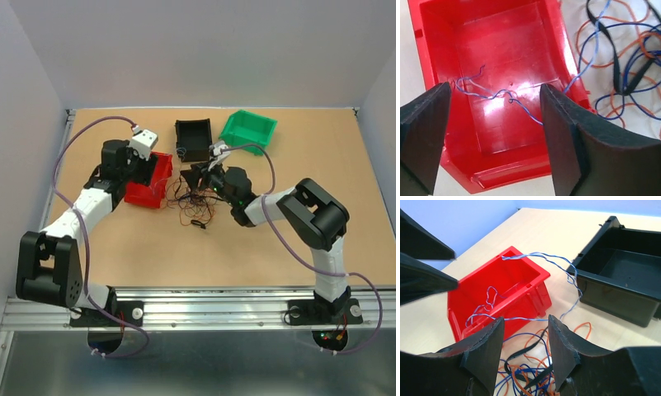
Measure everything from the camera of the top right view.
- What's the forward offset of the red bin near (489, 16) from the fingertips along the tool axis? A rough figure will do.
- 5 in
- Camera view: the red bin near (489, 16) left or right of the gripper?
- Left
